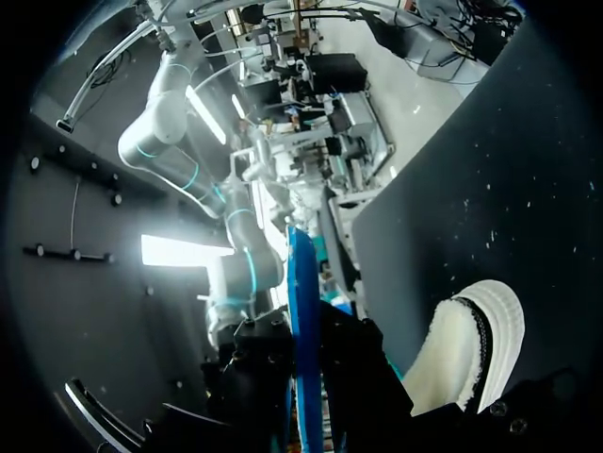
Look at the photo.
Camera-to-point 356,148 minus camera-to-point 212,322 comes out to 1.69 meters.
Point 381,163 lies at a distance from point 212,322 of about 1.88 meters.
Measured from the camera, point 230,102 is 4.66 meters away.
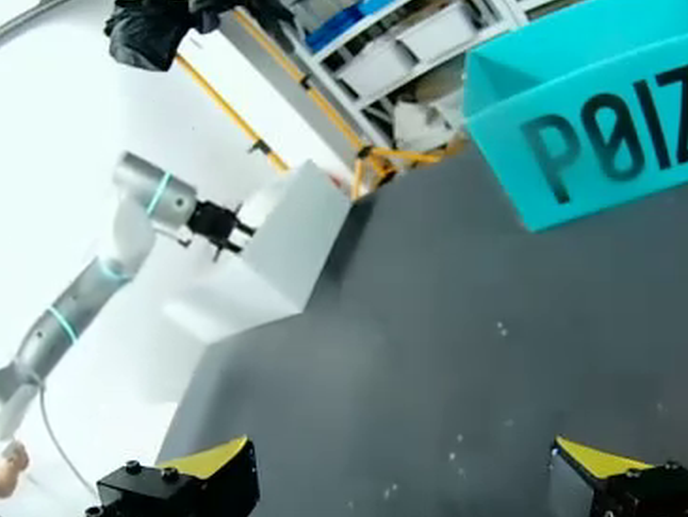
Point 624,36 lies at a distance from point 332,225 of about 0.62 meters.
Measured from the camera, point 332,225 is 0.78 meters away.
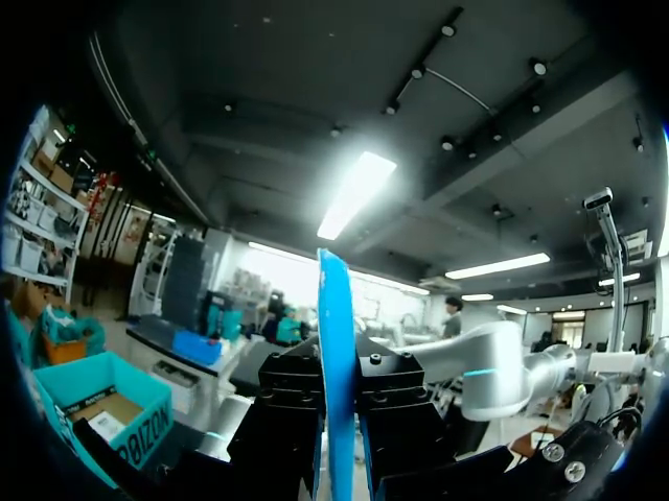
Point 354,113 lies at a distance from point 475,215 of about 2.23 meters.
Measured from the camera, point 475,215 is 2.82 meters away.
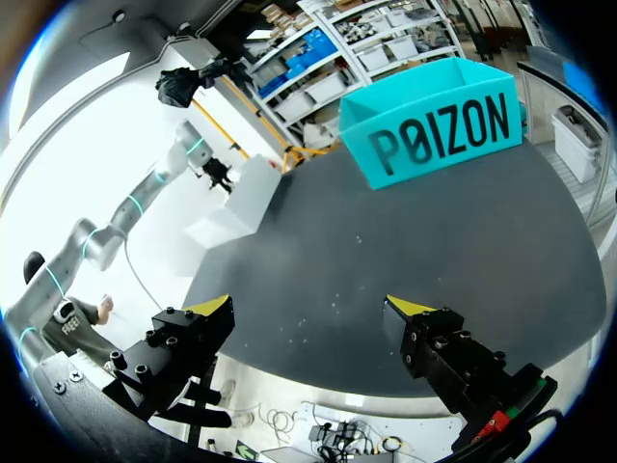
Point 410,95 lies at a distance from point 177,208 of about 1.80 meters.
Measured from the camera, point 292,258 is 0.46 meters away.
